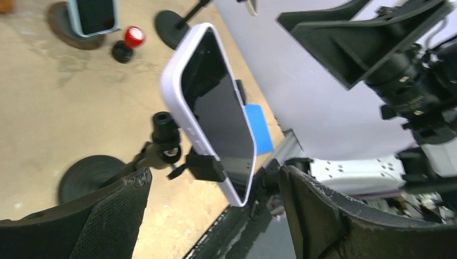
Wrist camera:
What's the red knob's width? Round it.

3 cm

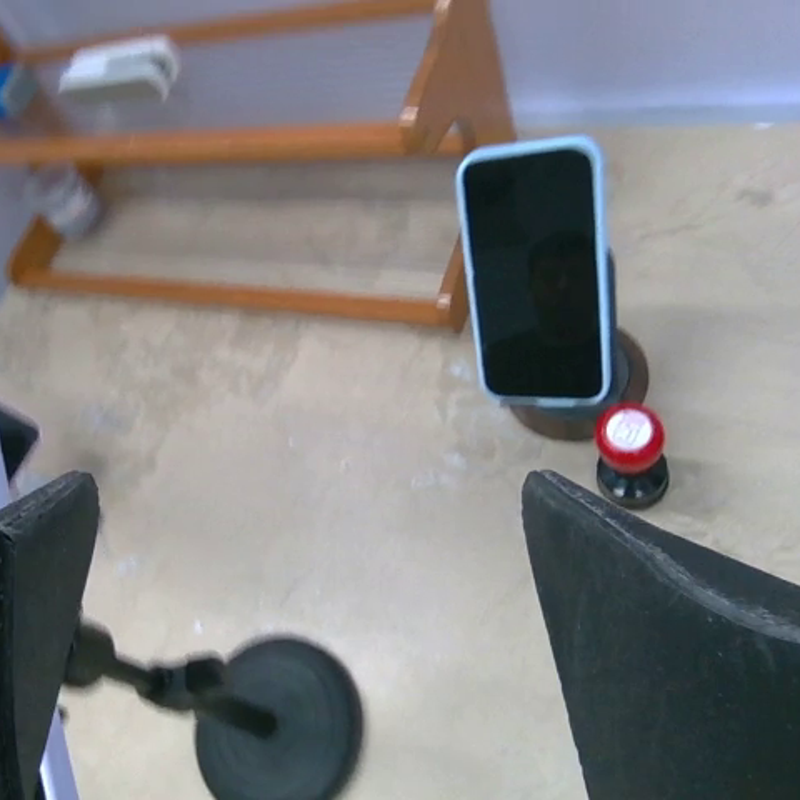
What's the phone at (525, 182)'s width? Round it.

8 cm

